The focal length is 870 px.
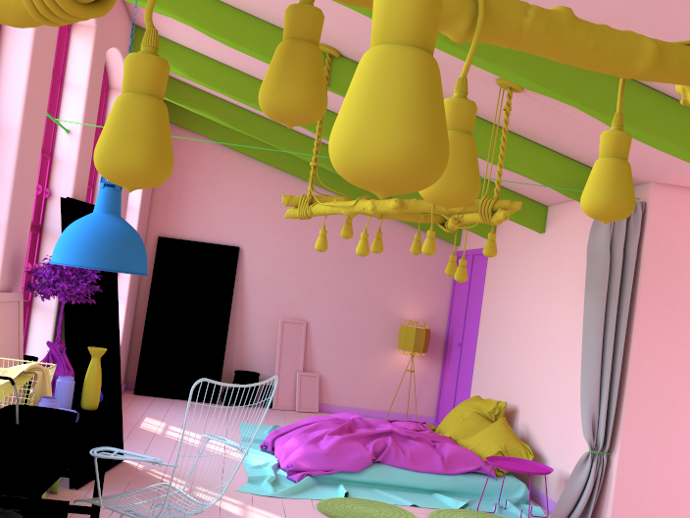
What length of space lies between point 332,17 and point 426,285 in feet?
23.2

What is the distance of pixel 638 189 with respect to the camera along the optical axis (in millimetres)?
7091

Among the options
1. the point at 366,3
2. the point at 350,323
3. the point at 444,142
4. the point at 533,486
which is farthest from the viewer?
the point at 350,323

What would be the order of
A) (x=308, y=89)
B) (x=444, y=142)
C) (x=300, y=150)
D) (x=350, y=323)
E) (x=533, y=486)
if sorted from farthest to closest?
(x=350, y=323) > (x=300, y=150) > (x=533, y=486) > (x=308, y=89) > (x=444, y=142)

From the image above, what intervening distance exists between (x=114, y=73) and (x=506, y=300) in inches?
197

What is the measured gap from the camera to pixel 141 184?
3.66ft

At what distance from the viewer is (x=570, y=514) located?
711 centimetres

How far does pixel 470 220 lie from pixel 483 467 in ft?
9.65

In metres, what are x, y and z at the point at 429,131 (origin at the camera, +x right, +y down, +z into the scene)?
(0.07, -0.10, 0.70)

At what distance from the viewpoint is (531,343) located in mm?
9086

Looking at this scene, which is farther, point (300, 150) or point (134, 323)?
point (134, 323)

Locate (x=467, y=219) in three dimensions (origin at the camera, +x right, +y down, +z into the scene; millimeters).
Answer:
(895, -290, 6376)

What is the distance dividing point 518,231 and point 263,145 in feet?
13.6

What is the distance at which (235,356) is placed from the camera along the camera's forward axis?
12.4m

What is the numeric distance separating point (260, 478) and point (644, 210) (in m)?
3.91

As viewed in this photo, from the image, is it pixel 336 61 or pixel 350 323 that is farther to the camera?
pixel 350 323

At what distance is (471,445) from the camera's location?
28.4 feet

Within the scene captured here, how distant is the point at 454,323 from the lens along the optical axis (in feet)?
40.9

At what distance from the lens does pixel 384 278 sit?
499 inches

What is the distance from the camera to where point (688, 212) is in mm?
6891

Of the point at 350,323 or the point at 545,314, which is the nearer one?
the point at 545,314

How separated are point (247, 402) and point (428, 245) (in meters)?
6.69

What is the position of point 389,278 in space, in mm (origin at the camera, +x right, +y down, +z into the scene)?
(652, 280, 12699)
